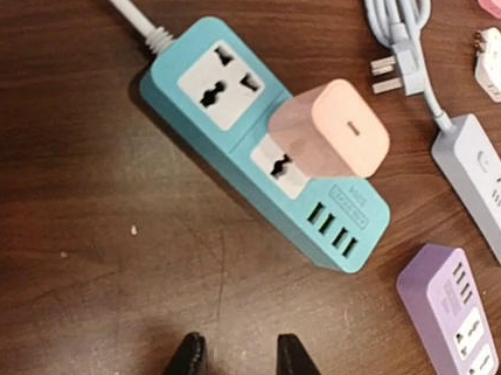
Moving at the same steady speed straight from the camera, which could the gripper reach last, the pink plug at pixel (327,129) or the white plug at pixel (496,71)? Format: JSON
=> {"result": "the white plug"}
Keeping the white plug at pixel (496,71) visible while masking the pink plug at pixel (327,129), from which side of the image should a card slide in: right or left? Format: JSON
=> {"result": "left"}
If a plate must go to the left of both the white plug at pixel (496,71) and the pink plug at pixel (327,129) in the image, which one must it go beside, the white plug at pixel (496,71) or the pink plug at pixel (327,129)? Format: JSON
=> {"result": "the pink plug"}
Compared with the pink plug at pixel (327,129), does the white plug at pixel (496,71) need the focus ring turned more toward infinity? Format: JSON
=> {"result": "yes"}
